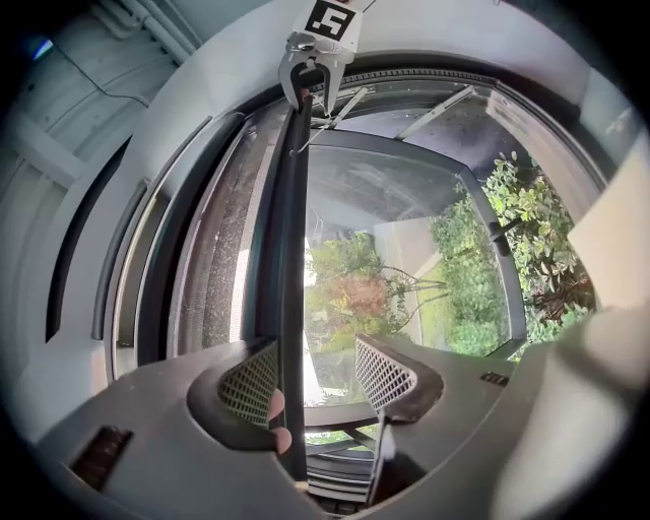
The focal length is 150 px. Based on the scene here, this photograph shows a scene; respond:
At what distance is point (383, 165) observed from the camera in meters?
0.426

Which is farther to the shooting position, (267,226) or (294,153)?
(294,153)

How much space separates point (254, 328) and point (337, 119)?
21.12 inches

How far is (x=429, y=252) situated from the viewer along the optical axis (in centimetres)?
32.8

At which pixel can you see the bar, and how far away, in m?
[289, 255], 0.123 m

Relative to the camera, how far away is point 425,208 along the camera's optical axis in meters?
0.381

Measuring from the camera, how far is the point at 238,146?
0.268 meters

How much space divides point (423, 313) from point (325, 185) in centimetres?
36.7

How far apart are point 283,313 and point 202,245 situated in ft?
0.591

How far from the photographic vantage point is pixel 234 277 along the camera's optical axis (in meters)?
0.247

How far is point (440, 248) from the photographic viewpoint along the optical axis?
1.098 feet

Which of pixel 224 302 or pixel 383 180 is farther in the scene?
pixel 383 180

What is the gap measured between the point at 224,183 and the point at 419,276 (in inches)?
17.01

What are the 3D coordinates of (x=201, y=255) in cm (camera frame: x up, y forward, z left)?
(0.6, 19.0, 17.7)

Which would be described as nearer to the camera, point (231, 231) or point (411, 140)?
point (231, 231)

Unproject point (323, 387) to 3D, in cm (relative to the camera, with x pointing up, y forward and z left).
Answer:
(-20.7, 20.7, 0.0)

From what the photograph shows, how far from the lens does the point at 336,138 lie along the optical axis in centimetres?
39.7

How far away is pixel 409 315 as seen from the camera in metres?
0.268
